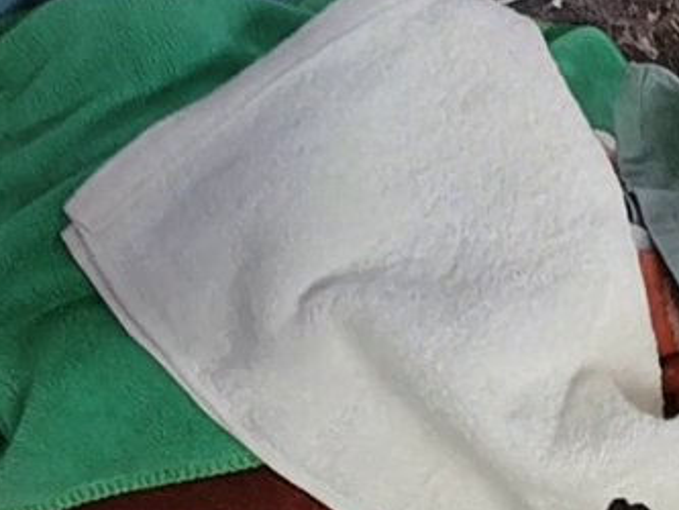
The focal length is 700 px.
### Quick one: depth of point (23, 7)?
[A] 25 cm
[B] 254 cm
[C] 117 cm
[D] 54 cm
[A] 25 cm

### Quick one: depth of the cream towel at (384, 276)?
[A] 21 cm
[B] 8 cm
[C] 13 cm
[A] 21 cm

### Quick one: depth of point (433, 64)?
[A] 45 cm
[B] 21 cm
[B] 21 cm

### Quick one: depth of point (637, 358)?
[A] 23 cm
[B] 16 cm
[A] 23 cm

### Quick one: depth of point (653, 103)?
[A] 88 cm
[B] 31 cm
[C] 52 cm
[B] 31 cm

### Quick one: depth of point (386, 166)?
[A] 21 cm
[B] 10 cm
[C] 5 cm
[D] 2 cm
[A] 21 cm

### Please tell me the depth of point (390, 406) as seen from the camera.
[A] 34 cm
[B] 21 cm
[B] 21 cm

